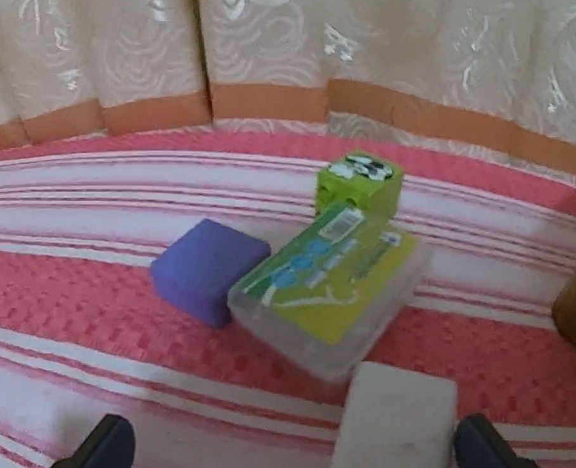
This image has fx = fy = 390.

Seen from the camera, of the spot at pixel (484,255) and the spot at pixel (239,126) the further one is the spot at pixel (239,126).
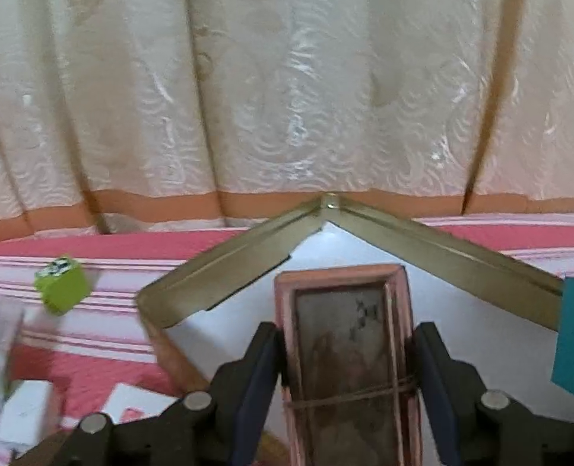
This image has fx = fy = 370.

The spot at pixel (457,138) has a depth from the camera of 0.335 m.
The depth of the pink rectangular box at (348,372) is 0.102 m.
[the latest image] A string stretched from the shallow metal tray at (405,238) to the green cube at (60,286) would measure 0.292 m.
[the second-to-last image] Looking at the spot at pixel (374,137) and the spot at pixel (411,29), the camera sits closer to the spot at pixel (411,29).
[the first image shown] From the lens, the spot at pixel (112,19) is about 0.238 m away.
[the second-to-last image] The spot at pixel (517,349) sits 0.148 m from the camera.
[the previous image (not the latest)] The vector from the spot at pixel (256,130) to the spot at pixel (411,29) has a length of 0.143 m.
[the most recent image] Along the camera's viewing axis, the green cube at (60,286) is 0.260 m out.
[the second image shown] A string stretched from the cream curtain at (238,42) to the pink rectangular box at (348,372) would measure 0.291 m.
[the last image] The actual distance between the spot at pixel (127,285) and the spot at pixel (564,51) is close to 0.496 m.
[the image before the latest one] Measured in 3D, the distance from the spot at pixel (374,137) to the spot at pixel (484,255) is 0.157 m.
